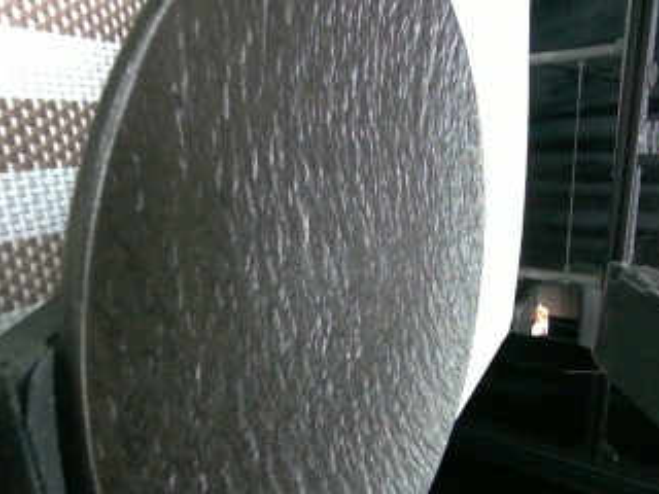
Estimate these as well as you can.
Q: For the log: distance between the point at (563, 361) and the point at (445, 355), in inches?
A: It comes to 47.1 inches.
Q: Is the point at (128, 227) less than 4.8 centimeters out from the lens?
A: no
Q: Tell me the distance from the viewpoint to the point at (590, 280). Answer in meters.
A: It's roughly 1.453 meters from the lens.
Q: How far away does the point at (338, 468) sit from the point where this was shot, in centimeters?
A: The camera is 14.5 centimeters from the point at (338, 468).
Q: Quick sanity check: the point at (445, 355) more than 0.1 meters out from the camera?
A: yes
